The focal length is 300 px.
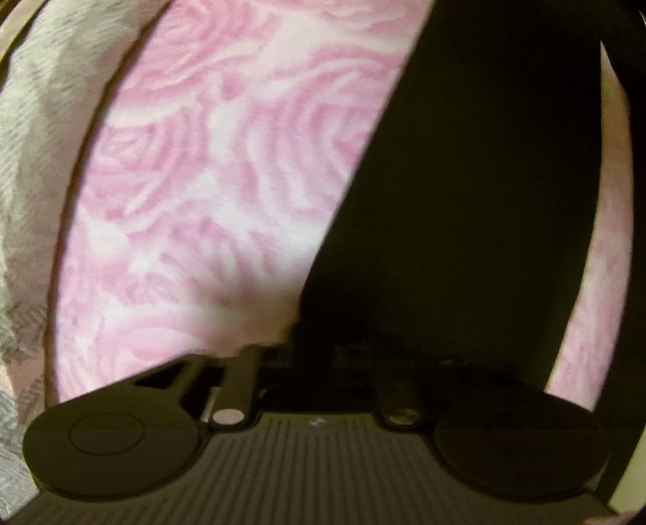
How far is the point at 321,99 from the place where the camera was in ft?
0.489

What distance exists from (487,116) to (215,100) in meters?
0.157

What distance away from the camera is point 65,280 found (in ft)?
0.477

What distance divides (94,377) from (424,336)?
207 mm

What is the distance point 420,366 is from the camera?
8.6 cm

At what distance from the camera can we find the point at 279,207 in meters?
0.150

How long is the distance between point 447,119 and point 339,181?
7.3cm

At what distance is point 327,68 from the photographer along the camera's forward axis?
0.148 meters

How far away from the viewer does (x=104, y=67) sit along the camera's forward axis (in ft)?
0.413

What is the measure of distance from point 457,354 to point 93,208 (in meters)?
0.230

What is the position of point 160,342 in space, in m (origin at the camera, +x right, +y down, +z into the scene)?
(-0.089, 0.045, 0.149)

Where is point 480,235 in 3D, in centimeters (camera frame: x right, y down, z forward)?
(8.6, -1.4, 14.7)

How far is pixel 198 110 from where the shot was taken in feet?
0.479

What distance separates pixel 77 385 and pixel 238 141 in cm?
19.5

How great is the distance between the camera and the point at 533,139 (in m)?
0.142

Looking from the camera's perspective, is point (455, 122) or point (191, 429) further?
point (455, 122)

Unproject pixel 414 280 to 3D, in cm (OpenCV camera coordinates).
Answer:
(4.8, 1.0, 15.0)

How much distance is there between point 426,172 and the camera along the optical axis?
0.147 metres

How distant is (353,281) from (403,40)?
154 millimetres

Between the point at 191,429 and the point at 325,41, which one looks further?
the point at 325,41

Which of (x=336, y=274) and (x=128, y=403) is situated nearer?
(x=128, y=403)
